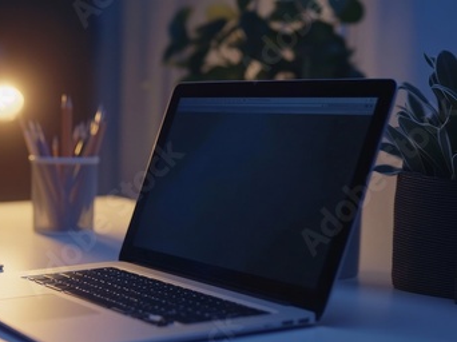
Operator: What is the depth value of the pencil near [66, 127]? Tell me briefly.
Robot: The distance between the lens and the pencil near [66, 127] is 63.3 in.
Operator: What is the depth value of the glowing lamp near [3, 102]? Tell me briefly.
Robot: The distance between the lens and the glowing lamp near [3, 102] is 72.6 in.
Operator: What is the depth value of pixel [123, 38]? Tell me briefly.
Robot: The distance between the lens and pixel [123, 38] is 97.6 in.
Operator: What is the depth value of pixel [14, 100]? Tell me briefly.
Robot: The distance between the lens and pixel [14, 100] is 72.9 in.
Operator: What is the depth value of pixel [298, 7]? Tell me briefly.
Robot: The distance between the lens and pixel [298, 7] is 70.0 in.
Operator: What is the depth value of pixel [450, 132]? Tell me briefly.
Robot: The distance between the lens and pixel [450, 132] is 50.3 in.
